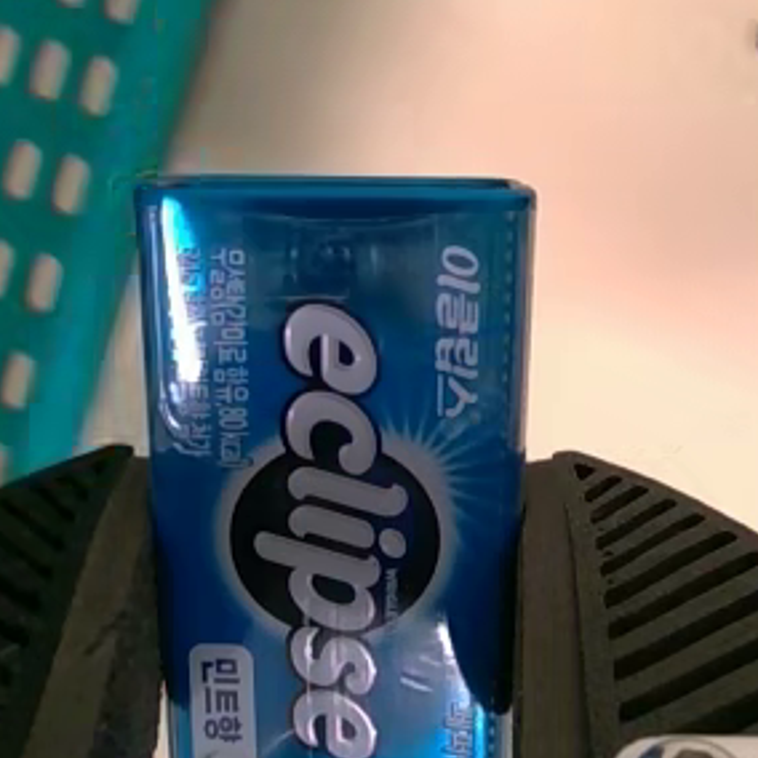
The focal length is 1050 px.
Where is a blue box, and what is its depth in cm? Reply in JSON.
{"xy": [334, 324], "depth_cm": 10.3}
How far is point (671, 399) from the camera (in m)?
0.266
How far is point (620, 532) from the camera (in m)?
0.108
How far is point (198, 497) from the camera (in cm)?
10.8
